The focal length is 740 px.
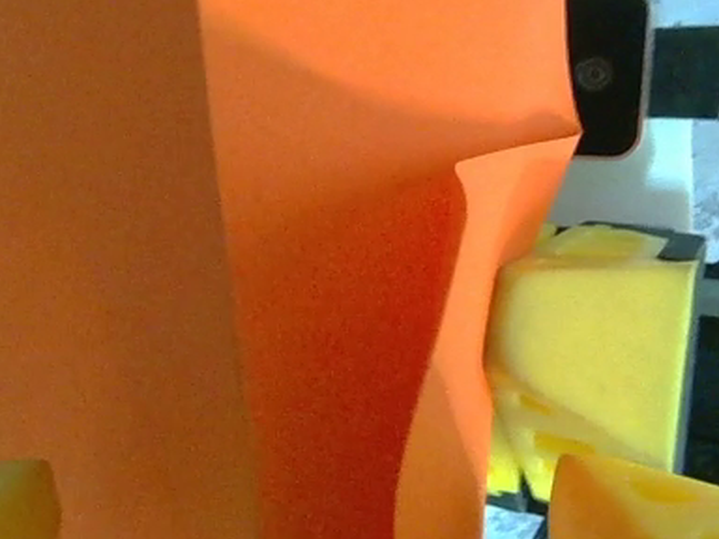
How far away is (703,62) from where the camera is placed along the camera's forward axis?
17.6 cm

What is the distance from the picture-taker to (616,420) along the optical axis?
0.117 meters

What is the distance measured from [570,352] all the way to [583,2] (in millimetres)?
104

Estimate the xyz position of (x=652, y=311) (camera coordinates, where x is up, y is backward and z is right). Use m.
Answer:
(-0.006, -0.119, 0.045)

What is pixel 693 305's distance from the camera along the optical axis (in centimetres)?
12.6

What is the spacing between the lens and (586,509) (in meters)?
0.087

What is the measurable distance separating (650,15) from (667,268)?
84 millimetres

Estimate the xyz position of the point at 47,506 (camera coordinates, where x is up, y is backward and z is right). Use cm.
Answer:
(-2.9, -8.9, -3.9)

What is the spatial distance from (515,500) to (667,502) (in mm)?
88

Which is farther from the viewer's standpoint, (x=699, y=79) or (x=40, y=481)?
(x=699, y=79)

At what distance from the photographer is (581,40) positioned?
0.597 ft

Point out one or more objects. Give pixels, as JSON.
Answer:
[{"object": "sheet", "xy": [244, 184]}]

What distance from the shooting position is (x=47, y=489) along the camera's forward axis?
0.295 feet

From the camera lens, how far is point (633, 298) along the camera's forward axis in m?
0.118

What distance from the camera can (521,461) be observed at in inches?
5.54

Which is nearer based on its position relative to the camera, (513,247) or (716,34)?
(513,247)

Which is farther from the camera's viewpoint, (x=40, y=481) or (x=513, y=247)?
(x=513, y=247)
